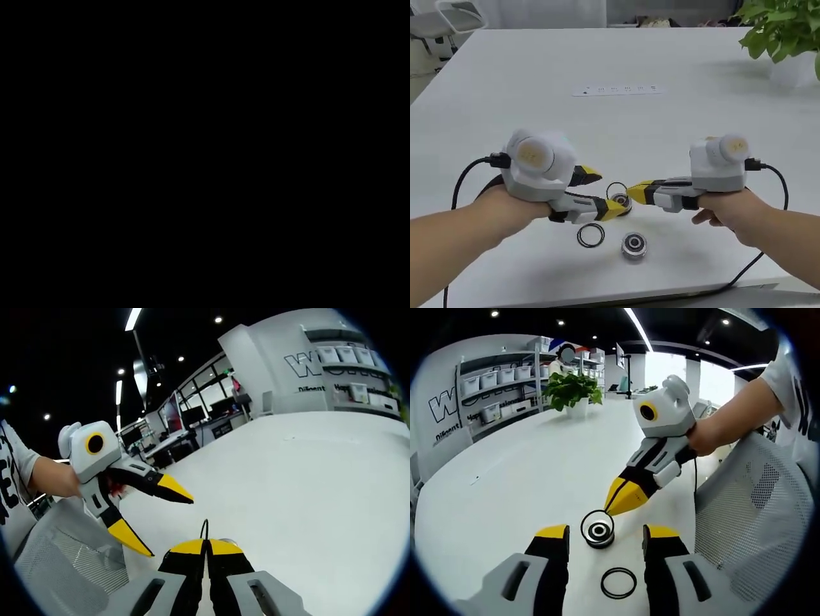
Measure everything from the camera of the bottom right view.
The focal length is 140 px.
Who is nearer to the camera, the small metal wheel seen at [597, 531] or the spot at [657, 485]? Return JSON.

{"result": "spot at [657, 485]"}

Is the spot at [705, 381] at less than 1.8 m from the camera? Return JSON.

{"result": false}

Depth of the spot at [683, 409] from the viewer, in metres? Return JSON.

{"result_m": 0.142}

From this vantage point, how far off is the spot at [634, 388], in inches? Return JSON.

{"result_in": 187.9}

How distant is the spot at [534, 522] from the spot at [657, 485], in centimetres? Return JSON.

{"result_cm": 21.0}

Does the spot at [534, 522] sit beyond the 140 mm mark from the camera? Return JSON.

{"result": true}

